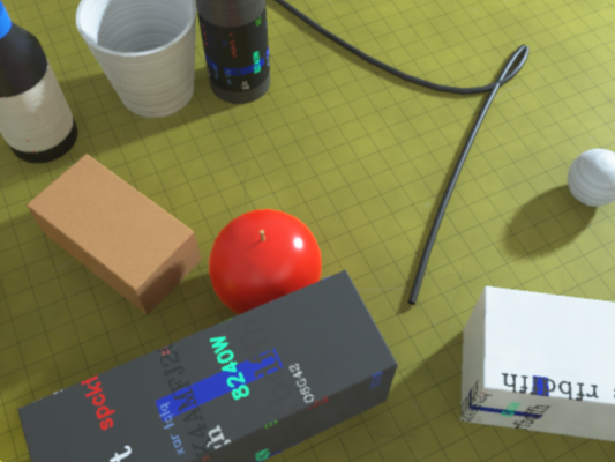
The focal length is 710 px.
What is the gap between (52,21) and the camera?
0.632m

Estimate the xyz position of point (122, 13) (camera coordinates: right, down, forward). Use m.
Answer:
(-0.145, -0.172, 0.560)

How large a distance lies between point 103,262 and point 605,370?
1.034 feet

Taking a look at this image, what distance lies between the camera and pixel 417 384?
18.44 inches

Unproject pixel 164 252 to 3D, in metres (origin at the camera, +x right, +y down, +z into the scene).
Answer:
(-0.094, 0.014, 0.470)

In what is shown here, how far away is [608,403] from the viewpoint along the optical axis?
0.391 metres

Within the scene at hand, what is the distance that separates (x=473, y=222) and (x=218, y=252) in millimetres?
198

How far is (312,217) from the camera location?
532 millimetres

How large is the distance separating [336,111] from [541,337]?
0.858 feet

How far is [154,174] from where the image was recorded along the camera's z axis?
0.551m

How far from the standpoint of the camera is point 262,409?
38.8cm

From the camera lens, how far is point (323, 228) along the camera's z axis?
527 mm

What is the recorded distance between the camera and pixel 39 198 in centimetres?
49.1

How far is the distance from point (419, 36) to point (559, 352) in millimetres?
331

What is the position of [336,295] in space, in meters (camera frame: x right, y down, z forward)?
(0.017, 0.038, 0.422)

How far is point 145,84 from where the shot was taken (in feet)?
1.752

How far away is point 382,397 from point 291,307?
0.089m
